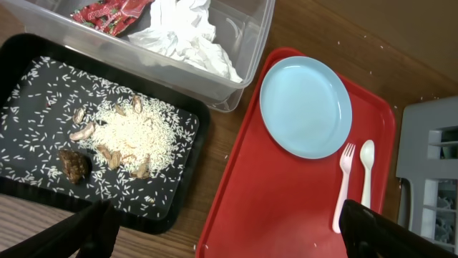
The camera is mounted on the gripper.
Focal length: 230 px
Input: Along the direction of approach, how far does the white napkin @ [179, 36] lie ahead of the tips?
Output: 29.9 cm
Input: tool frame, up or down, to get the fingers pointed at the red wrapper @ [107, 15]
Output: up
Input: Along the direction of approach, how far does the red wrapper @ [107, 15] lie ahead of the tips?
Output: 31.9 cm
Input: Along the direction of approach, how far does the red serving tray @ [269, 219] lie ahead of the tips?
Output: 19.9 cm
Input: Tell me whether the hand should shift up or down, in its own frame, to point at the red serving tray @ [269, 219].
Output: down
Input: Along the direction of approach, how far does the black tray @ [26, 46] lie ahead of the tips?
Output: 24.9 cm
